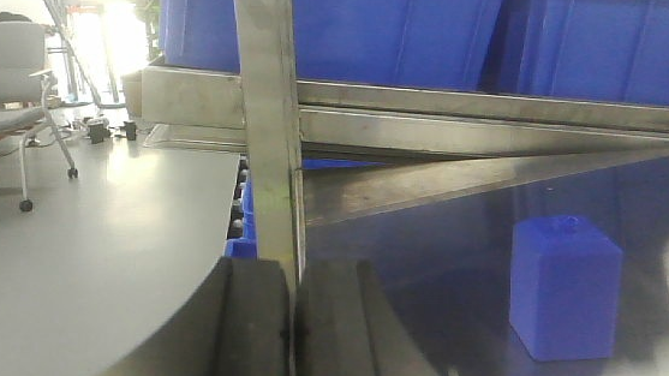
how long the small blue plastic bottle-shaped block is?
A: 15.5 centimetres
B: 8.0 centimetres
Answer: B
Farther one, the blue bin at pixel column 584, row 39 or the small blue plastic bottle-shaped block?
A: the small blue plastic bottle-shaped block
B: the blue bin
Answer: B
